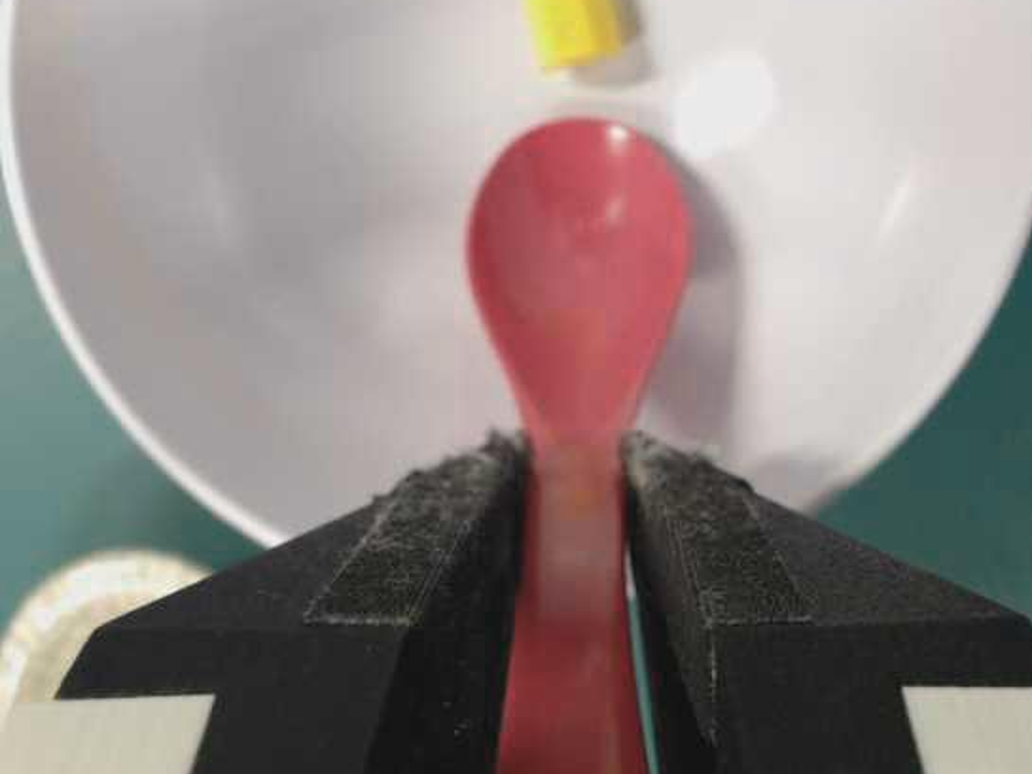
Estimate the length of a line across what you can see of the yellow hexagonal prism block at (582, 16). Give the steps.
Actual span ≈ 1.6 cm
Endpoints: (532, 29), (617, 8)
Apparent span = √((617 − 532)² + (29 − 8)²) = 88 px
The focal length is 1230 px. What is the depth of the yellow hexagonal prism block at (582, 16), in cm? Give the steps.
Distance = focal length × actual span / apparent span = 1230 × 1.6 / 88 = 22.4 cm
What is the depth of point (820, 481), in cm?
17.2
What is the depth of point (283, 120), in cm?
22.0
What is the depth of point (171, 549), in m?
0.26
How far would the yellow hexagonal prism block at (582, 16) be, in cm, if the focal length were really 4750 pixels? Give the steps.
Distance = focal length × actual span / apparent span = 4750 × 1.6 / 88 = 86.4 cm
